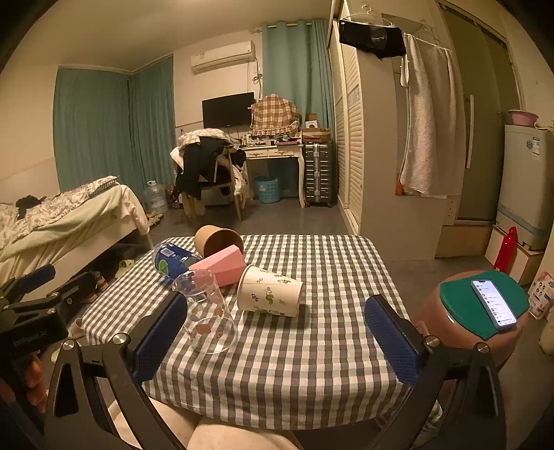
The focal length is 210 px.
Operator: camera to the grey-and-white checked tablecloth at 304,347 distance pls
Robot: 240 mm, roughly.
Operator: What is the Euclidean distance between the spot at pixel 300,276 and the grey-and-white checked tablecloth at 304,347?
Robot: Just about 158 mm.
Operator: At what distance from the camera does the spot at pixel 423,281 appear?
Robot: It's about 1029 mm away.
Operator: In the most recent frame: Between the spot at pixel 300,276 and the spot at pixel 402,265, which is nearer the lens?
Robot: It looks like the spot at pixel 300,276 is nearer.
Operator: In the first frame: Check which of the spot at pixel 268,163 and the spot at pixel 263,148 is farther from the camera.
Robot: The more distant is the spot at pixel 268,163.
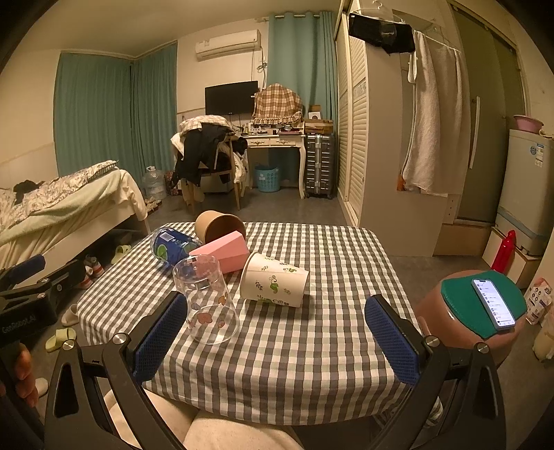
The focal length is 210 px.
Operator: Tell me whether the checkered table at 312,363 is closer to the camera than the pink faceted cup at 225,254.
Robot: Yes.
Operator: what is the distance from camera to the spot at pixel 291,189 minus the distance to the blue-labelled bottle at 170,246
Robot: Something like 2334 mm.
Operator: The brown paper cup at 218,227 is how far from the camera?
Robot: It's roughly 392 mm from the lens.
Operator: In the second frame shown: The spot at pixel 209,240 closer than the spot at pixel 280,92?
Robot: Yes.
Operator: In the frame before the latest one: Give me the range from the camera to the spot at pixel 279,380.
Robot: Somewhere near 197 mm.
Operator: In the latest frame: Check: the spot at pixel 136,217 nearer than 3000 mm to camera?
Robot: Yes.
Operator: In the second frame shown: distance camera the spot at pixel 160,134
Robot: Estimated at 2775 mm.
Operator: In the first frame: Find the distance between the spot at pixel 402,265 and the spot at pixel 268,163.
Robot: Straight line: 1991 mm.
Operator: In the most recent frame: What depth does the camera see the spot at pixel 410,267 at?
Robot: Maybe 1147 mm.
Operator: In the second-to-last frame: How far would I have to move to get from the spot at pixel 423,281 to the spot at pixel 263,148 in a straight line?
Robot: ~1961 mm
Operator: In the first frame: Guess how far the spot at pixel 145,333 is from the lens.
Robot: Roughly 67 mm.
